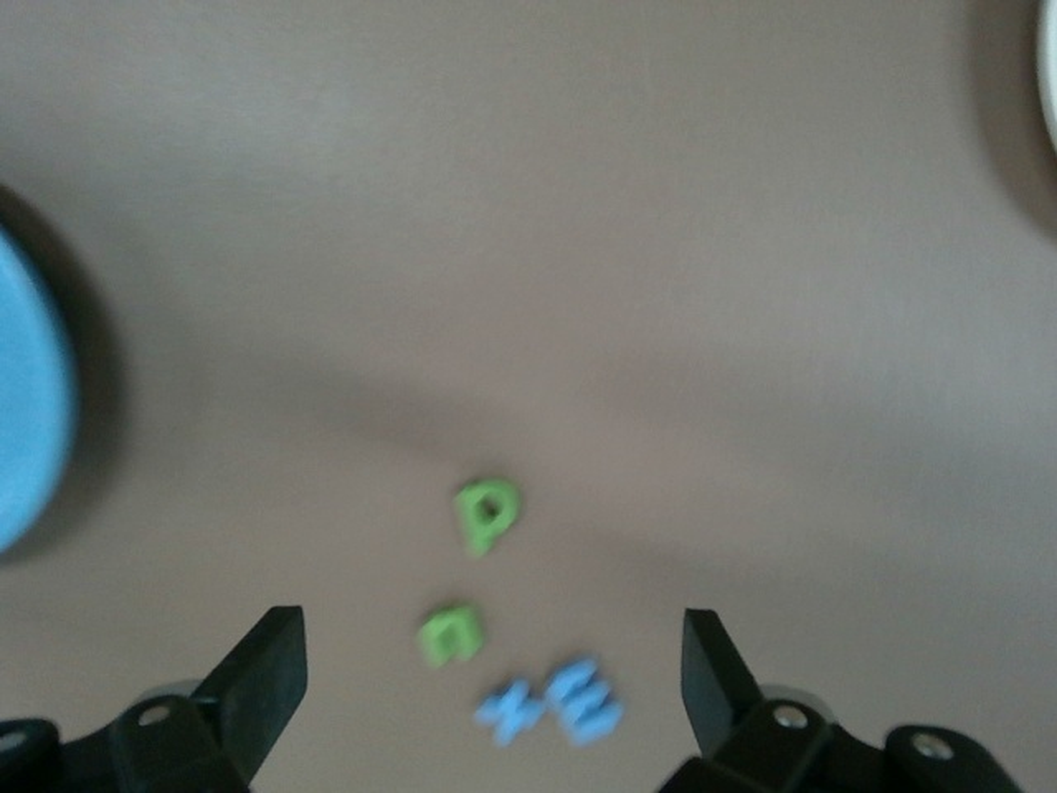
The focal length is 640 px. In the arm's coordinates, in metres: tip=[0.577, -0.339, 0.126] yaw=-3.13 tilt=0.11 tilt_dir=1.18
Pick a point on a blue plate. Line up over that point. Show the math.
Blue plate: pixel (38, 380)
Spot straight below the gripper: (523, 484)
Gap right in the image ≈ -0.201 m
Gap up in the image ≈ 0.056 m
Image right, in the arm's axes = (cos(yaw), sin(yaw)) = (cos(-3.13), sin(-3.13)) = (-1.000, -0.012)
Image up, in the arm's axes = (-sin(yaw), cos(yaw)) = (0.012, -1.000)
Move = gap right × image right + gap up × image up = -0.201 × (-1.000, -0.012) + 0.056 × (0.012, -1.000) = (0.202, -0.054) m
Goal = tip + move = (0.577, -0.339) + (0.202, -0.054) = (0.779, -0.393) m
Distance to move = √(0.202² + (-0.054)²) = 0.209 m
Already lined up (within 0.02 m)? 0.209 ≥ 0.02, so no
